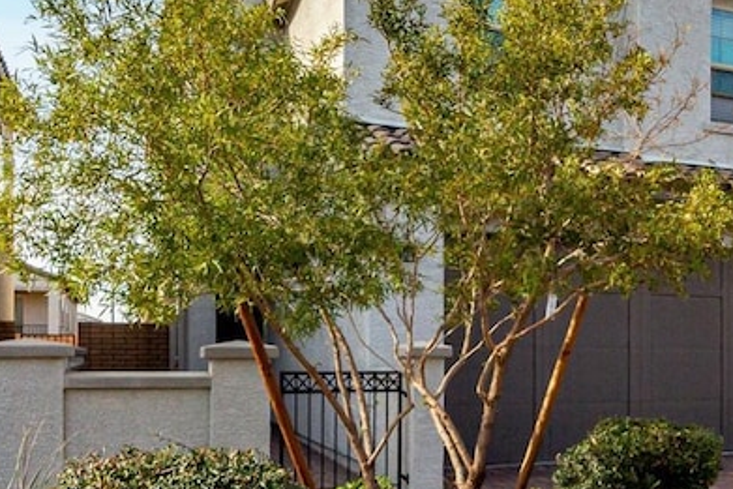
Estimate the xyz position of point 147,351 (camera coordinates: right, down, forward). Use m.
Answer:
(-4.28, 2.07, 19.51)

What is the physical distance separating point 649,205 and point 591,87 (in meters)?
0.91

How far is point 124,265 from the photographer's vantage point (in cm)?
554

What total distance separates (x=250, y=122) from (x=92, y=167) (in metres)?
0.94

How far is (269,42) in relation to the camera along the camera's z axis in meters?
6.32

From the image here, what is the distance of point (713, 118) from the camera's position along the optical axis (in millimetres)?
13567

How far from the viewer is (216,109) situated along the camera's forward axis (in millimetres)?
5457

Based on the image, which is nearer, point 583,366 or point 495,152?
point 495,152

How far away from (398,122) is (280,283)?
6.35 meters

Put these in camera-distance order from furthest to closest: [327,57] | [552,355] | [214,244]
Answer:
[552,355] → [327,57] → [214,244]

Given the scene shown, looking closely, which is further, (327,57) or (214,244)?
(327,57)

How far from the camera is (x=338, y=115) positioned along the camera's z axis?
19.9 feet

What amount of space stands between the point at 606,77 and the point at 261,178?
2.48 m

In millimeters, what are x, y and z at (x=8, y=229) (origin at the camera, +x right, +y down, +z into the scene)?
(-2052, -92, 5727)

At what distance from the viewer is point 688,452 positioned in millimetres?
6993

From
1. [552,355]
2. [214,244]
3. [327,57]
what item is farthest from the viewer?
[552,355]

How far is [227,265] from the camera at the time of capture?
5.47m

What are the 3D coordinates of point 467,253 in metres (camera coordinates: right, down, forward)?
(0.65, 0.06, 6.22)

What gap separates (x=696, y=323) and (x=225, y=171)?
9.25 m

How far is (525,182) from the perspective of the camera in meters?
5.76

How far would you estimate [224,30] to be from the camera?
232 inches

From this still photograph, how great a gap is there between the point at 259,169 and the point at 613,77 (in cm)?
249
